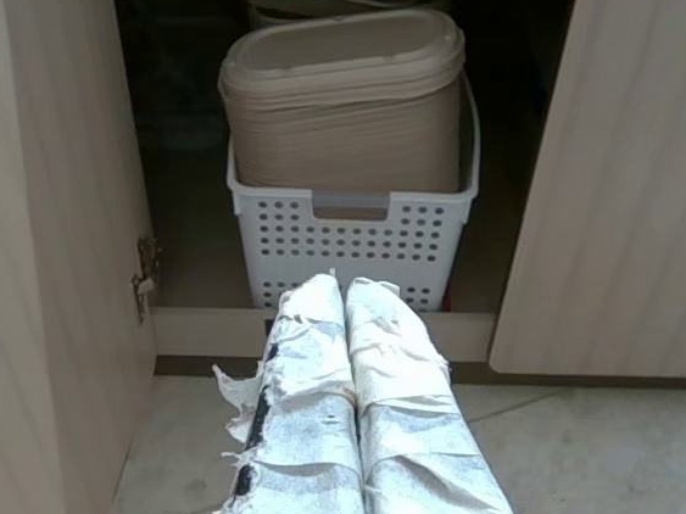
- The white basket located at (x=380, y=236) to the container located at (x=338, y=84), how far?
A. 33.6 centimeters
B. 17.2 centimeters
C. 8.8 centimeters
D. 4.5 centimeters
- B. 17.2 centimeters
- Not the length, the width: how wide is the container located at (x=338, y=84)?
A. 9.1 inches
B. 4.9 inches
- A. 9.1 inches
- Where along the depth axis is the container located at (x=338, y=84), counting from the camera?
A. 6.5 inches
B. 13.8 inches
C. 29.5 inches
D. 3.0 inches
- C. 29.5 inches
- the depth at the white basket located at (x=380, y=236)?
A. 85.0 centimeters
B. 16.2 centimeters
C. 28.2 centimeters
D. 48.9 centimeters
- A. 85.0 centimeters
